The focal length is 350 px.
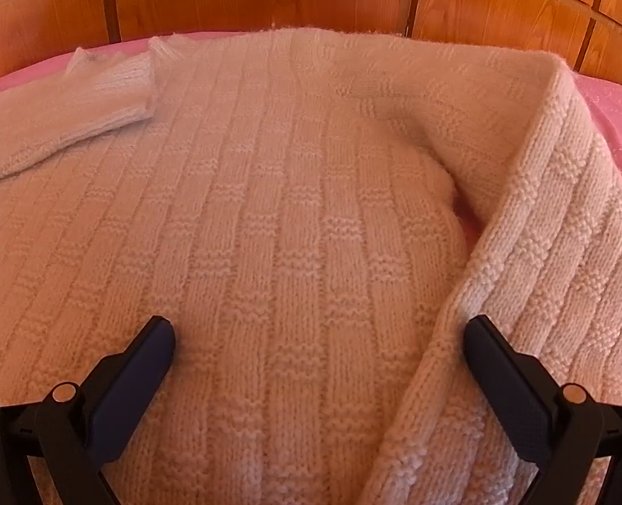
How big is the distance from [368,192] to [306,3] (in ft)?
1.10

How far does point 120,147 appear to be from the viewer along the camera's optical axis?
0.17 meters

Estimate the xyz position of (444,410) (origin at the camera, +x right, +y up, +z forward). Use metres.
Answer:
(0.037, -0.045, 0.086)

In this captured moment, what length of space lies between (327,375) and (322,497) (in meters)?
0.04

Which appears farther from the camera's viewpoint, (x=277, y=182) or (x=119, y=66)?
(x=119, y=66)

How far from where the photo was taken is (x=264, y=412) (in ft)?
0.31

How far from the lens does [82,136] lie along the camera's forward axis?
175 mm

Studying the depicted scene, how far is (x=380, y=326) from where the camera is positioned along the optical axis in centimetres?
11.4

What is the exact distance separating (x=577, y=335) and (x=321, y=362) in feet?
0.32

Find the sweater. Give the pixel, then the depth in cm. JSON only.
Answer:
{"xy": [262, 242], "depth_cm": 13.6}

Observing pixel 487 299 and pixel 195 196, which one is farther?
pixel 195 196

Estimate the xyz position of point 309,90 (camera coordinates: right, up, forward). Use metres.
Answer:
(-0.001, 0.107, 0.213)

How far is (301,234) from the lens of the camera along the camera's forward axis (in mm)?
139

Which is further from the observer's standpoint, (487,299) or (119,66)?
(119,66)

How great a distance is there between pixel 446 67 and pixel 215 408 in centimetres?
20.5

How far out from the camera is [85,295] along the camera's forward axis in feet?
0.38

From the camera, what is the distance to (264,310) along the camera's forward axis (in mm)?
116

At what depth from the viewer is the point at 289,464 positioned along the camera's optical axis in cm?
8.4
